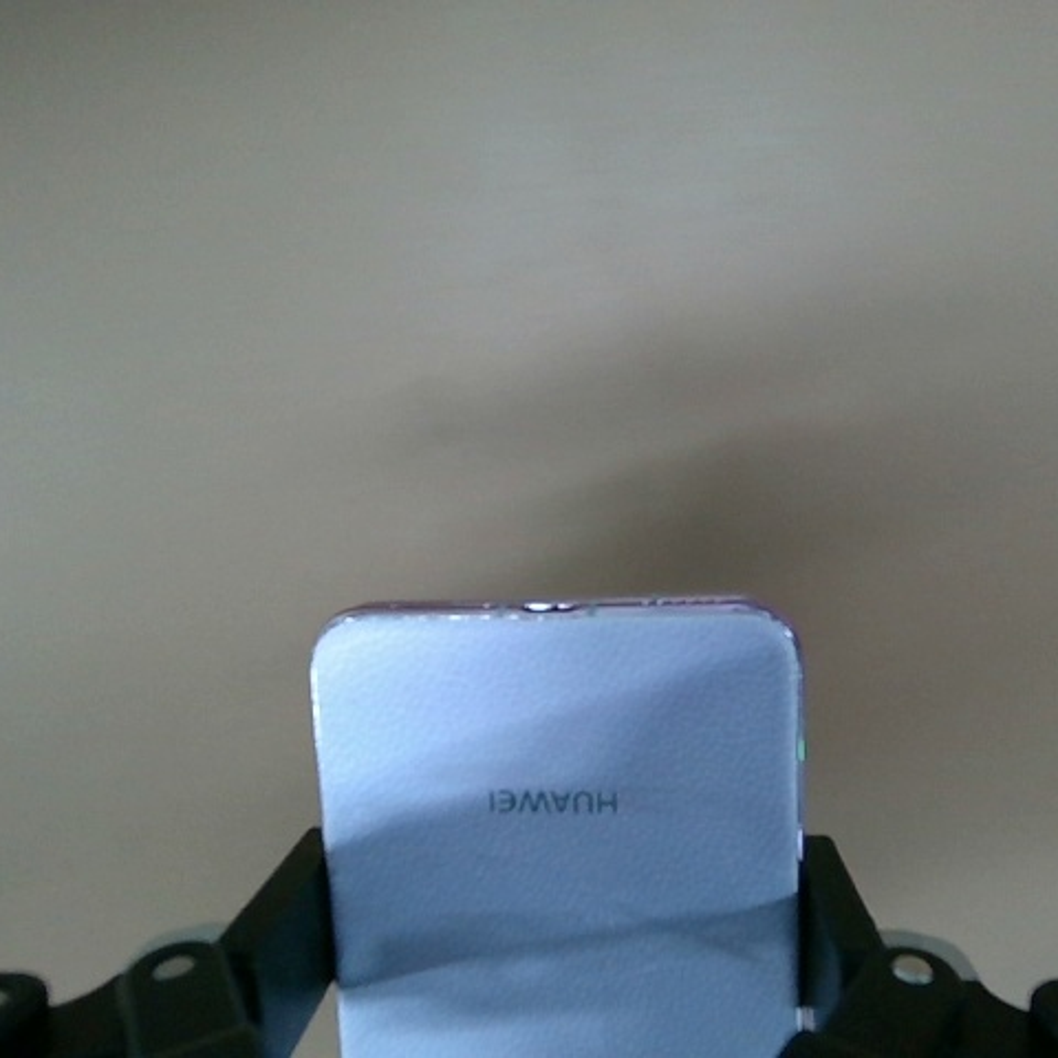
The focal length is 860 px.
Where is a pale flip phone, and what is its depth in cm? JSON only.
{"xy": [560, 783], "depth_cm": 13.0}
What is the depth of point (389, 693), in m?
0.13
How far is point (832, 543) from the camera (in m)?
0.37
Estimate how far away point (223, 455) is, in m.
0.36
